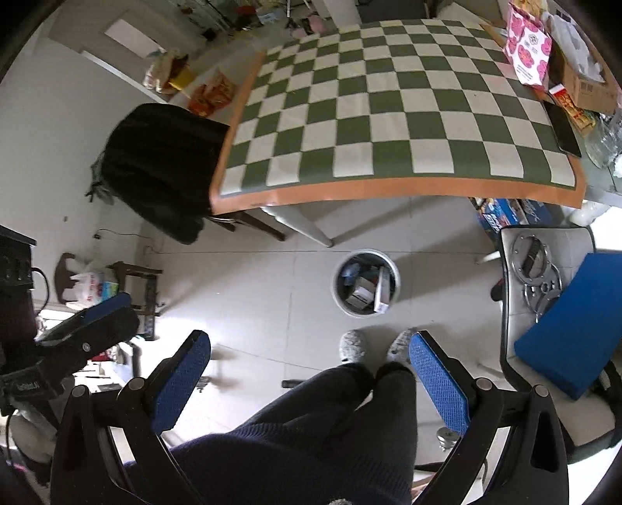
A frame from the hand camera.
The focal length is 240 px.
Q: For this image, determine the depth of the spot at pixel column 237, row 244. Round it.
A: 58 in
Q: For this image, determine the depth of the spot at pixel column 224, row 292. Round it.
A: 57 in
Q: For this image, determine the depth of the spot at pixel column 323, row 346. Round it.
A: 45 in
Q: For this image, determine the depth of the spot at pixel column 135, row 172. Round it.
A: 30 in
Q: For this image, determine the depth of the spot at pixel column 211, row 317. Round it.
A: 57 in
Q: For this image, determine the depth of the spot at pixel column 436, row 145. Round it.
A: 14 in
